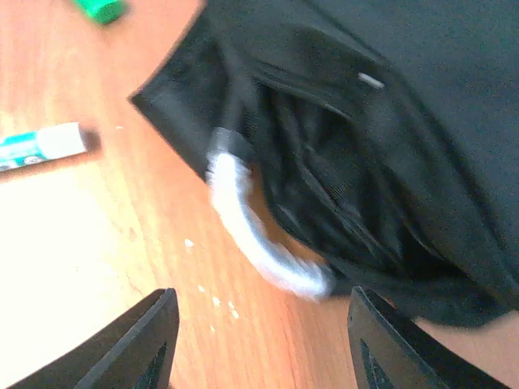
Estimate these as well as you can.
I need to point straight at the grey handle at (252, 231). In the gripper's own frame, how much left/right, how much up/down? left 0.6cm, then down 2.1cm
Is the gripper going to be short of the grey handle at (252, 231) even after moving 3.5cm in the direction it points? yes
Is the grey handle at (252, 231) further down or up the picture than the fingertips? up
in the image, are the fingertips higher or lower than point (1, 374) higher
